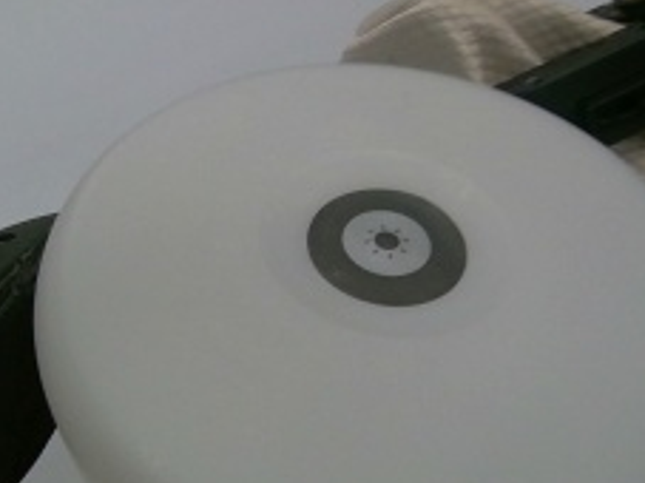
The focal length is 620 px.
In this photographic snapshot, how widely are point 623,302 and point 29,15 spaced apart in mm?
376

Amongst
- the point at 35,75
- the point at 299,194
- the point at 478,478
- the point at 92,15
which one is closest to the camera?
the point at 478,478

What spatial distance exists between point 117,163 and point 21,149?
226mm

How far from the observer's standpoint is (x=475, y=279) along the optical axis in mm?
66

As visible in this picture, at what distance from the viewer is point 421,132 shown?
0.081 meters

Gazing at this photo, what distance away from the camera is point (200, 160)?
0.076 meters

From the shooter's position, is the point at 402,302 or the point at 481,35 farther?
the point at 481,35

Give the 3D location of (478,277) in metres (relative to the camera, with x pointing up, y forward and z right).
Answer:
(-0.004, 0.066, 0.017)

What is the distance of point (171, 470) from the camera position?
0.168 ft

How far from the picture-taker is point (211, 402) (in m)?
0.055

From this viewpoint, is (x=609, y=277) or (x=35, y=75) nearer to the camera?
(x=609, y=277)

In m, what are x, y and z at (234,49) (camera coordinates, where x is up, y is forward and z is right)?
(0.105, 0.336, -0.048)

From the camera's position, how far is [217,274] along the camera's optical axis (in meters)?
0.064

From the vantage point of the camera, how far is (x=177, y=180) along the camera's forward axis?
7.3cm

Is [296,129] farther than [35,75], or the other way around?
[35,75]

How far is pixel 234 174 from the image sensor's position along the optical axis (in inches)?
2.92

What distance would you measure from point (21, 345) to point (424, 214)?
51 mm

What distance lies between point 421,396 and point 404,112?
41mm

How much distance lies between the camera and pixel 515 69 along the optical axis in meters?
0.150

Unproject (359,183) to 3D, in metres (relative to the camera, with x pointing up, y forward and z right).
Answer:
(0.007, 0.074, 0.004)

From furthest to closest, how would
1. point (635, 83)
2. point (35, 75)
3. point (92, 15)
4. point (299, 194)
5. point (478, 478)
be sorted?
point (92, 15), point (35, 75), point (635, 83), point (299, 194), point (478, 478)

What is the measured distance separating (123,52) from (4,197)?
11.8cm

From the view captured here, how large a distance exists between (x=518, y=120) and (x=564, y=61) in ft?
0.241
